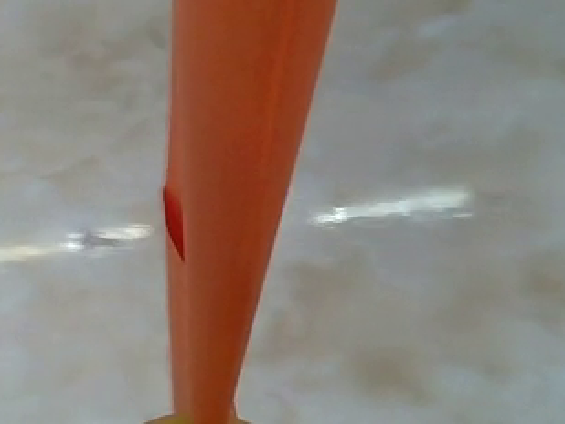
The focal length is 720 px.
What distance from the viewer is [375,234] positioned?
275 millimetres

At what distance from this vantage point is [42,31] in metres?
0.26

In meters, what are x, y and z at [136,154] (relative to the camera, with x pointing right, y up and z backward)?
(-0.055, 0.021, -0.263)

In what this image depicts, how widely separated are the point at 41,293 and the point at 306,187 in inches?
4.16

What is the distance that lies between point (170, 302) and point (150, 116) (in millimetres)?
70

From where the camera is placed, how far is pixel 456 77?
0.920 ft

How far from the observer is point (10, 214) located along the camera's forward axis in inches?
10.10

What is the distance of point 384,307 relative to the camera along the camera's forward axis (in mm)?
275

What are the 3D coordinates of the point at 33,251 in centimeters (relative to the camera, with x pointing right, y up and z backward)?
(-9.2, -1.5, -25.8)

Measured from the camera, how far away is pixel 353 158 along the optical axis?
10.80 inches

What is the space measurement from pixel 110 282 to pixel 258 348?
6.0 centimetres

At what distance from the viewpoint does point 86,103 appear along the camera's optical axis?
261 millimetres

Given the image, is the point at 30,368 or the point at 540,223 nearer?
the point at 30,368

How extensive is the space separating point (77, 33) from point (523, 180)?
0.18 meters

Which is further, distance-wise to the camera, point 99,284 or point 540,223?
point 540,223

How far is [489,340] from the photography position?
28.0 cm

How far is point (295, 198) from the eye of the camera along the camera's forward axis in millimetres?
272

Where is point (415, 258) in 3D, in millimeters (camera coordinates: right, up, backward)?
(49, -17, -277)

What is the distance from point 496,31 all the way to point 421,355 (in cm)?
12.6

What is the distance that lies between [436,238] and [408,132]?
1.61 inches
